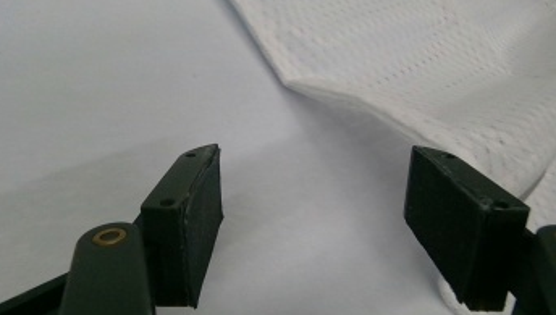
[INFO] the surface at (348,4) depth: 20 cm
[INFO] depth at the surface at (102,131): 13 cm
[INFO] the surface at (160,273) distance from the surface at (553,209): 20 cm
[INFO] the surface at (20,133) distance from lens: 12 cm
